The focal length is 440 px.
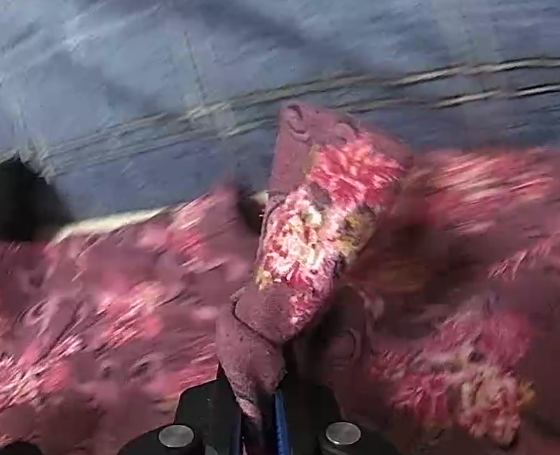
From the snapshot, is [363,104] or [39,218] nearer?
[363,104]

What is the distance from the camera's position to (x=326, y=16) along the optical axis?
199 millimetres

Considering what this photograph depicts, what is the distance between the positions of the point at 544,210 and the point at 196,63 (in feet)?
0.640

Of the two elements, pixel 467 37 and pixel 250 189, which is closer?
pixel 467 37

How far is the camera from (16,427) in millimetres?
205

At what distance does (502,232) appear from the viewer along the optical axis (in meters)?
0.190

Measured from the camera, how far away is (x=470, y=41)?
0.607ft

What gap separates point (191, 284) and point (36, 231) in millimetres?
168

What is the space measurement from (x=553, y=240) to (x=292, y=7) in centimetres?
16.6

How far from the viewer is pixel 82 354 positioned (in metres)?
0.236

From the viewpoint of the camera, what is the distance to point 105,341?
0.240 metres

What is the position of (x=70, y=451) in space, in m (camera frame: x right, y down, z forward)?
(-0.109, 0.119, 0.193)

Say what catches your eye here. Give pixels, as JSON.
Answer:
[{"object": "flowered garment", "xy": [314, 242]}]

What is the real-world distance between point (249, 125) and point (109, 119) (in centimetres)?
9.2

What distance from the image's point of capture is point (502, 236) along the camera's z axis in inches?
7.40

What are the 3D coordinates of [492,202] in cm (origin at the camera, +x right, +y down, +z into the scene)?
(10.6, -1.3, 20.2)

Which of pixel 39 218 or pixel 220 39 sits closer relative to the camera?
pixel 220 39

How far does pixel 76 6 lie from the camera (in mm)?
224
